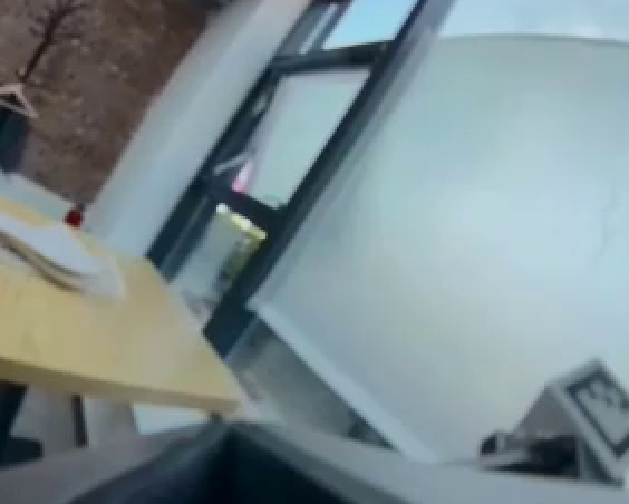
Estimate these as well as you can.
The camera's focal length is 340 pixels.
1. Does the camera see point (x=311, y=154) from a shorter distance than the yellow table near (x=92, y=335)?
Nope.
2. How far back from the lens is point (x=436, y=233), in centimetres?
97.6 cm.
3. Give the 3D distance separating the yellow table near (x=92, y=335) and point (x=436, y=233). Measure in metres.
0.894 m.
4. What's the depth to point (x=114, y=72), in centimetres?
215.9 cm.
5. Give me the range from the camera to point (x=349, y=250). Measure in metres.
1.128 m.
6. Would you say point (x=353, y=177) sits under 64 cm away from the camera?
Nope.
